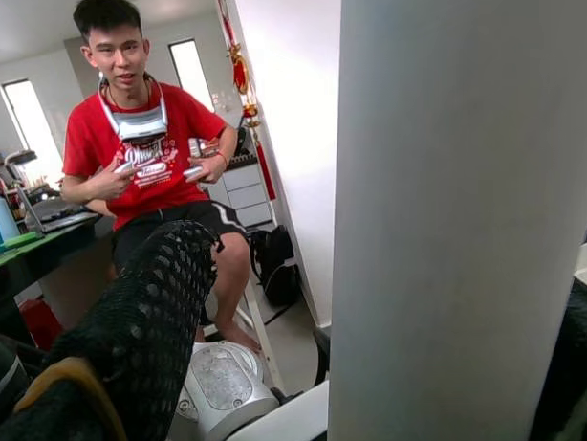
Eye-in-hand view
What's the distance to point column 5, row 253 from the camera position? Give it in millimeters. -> Looks like 1076 mm.
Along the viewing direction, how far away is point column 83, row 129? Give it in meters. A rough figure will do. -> Roughly 1.01 m from the viewpoint.
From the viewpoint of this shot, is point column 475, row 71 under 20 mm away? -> Nope.
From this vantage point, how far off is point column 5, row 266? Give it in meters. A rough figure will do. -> Point column 5, row 266 sits about 0.98 m away.
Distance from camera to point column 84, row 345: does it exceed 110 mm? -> Nope.
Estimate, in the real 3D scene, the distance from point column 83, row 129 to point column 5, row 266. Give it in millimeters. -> 399 mm
